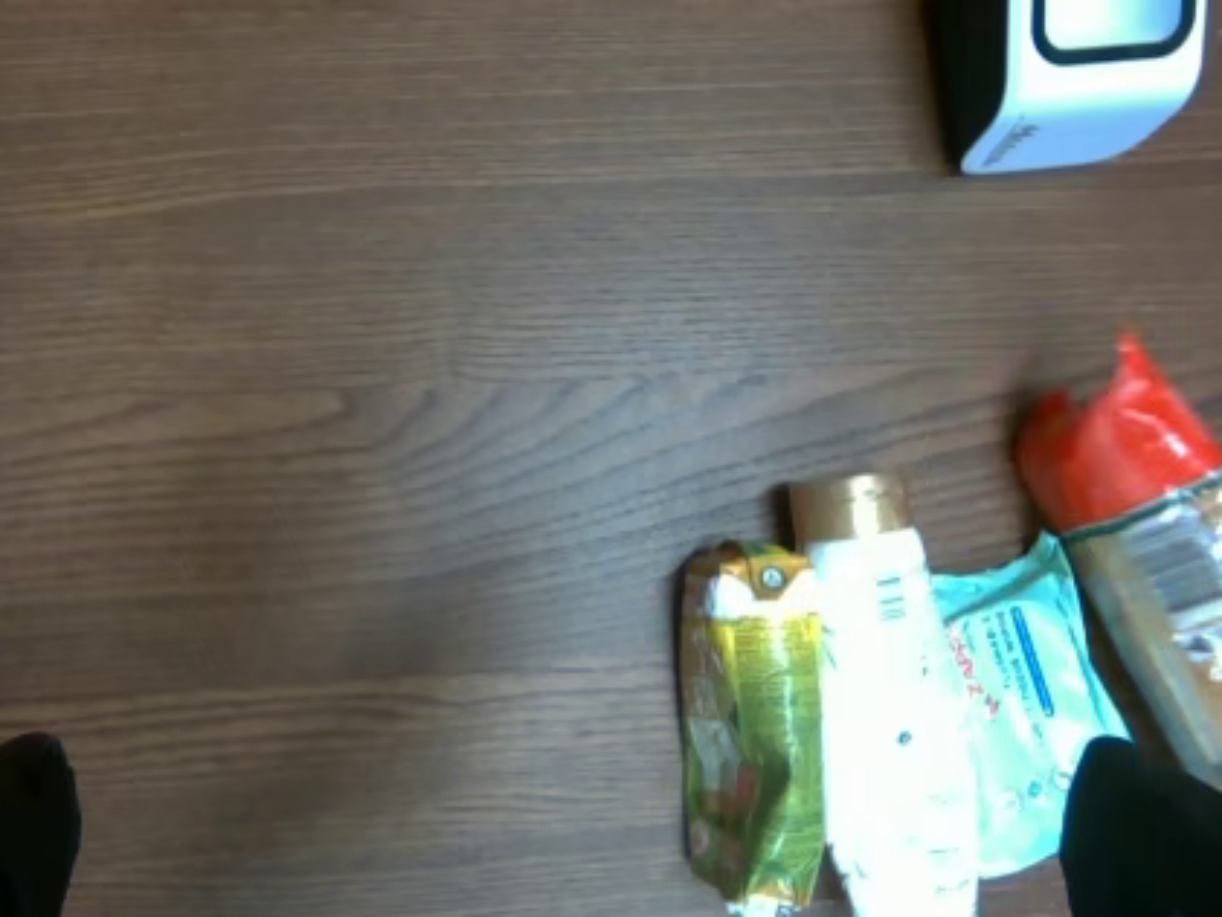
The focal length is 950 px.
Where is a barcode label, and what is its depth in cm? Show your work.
Pixel: (1168, 541)
Edge pixels: (1149, 579), (1215, 548)
Span in the image = √((1215 − 1149)² + (579 − 548)²) = 73 px
True span ≈ 3.1 cm
Distance = focal length × true span / span in the image = 950 × 3.1 / 73 = 40.3 cm
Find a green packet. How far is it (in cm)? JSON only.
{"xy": [747, 599], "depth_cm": 36.1}
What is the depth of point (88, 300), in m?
0.400
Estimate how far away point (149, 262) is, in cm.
40.4
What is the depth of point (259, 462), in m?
0.400
